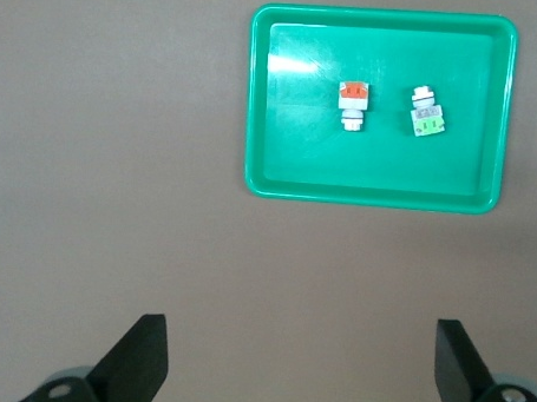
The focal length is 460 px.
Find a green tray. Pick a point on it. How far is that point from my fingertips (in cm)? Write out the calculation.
Where the fingertips would meet: at (301, 346), depth ≈ 16.4 cm
Green tray: at (309, 50), depth ≈ 60.6 cm
Forward = object depth - fingertip depth = 60.6 - 16.4 = 44.2 cm
Right of the fingertips ≈ -1.7 cm
Down from the fingertips ≈ -22.6 cm
Distance = sqrt(forward^2 + right^2 + down^2) = sqrt(44.2^2 + (-1.7)^2 + (-22.6)^2) = 49.7 cm
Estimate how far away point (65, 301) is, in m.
0.684
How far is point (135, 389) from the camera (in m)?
0.127
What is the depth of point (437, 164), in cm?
61.8
